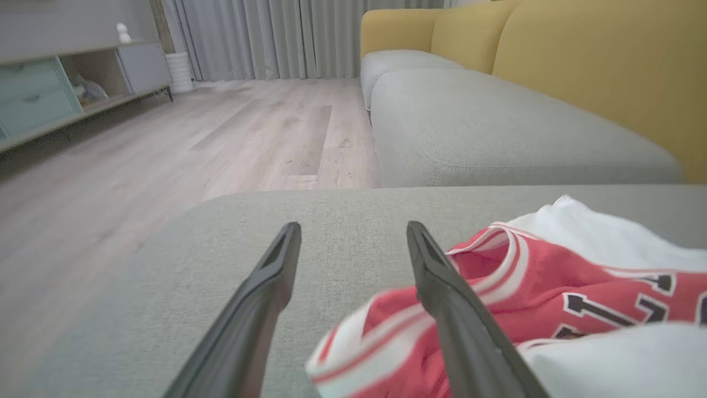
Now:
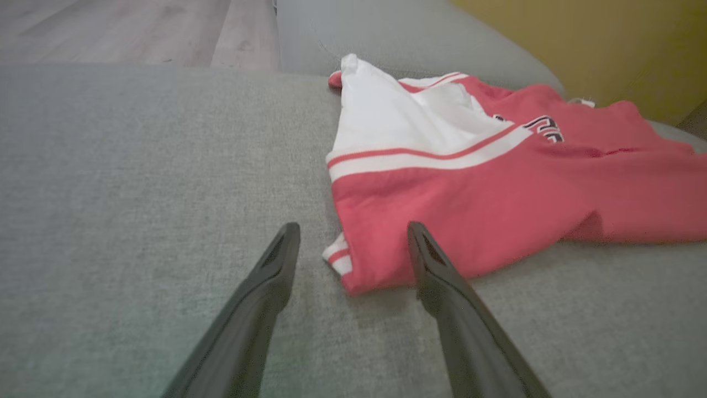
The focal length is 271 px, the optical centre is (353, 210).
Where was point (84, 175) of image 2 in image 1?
[314, 285]
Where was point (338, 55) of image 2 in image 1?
[439, 160]
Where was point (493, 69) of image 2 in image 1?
[591, 154]
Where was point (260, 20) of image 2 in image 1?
[355, 121]
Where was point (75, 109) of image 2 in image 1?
hidden
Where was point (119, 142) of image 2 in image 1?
[326, 260]
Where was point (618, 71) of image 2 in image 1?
out of view
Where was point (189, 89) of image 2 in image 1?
[353, 214]
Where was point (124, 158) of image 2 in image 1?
[333, 273]
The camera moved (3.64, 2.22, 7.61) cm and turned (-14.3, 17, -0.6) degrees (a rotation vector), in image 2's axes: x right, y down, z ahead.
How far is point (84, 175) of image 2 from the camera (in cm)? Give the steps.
Match in image 1: (314, 285)
Lens distortion: too large to triangulate
Estimated depth ≈ 12.3 cm
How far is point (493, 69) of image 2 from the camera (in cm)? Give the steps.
Match in image 1: (591, 154)
Lens distortion: too large to triangulate
Estimated depth ≈ 47.8 cm
